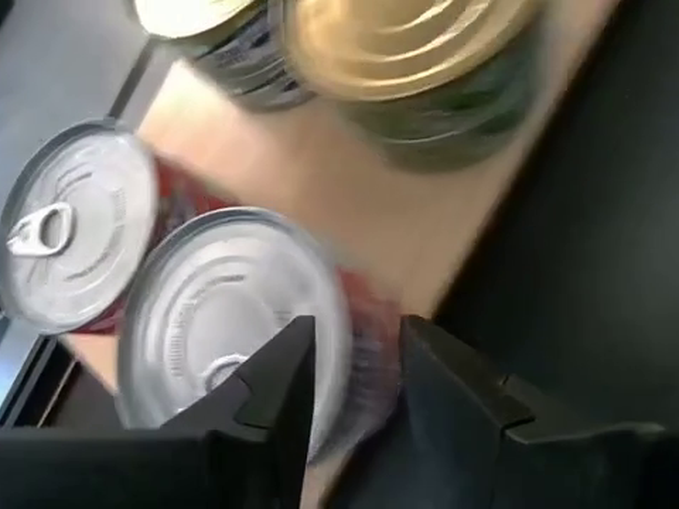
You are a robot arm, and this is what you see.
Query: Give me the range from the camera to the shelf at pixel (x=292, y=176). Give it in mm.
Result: 212 millimeters.
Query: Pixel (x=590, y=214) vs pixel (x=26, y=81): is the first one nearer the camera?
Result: Yes.
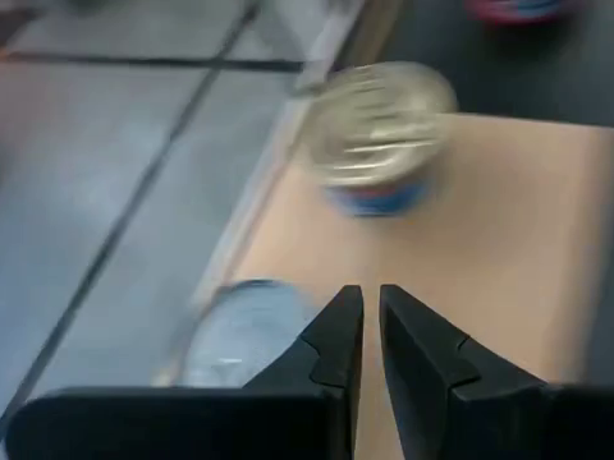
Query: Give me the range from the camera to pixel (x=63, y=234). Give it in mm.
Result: 1804 millimeters.
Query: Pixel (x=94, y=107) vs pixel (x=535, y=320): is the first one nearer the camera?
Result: No.
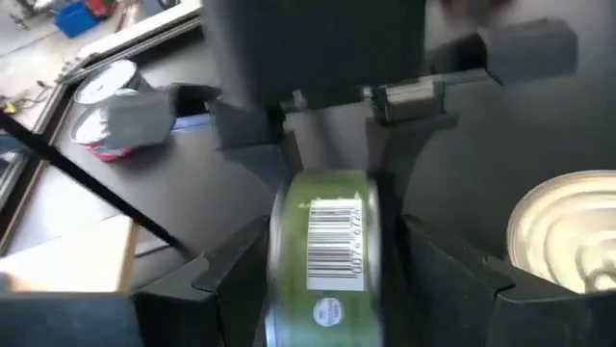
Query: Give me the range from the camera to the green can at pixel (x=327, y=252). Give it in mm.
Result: 93 millimeters.
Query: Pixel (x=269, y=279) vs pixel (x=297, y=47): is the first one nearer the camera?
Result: No.
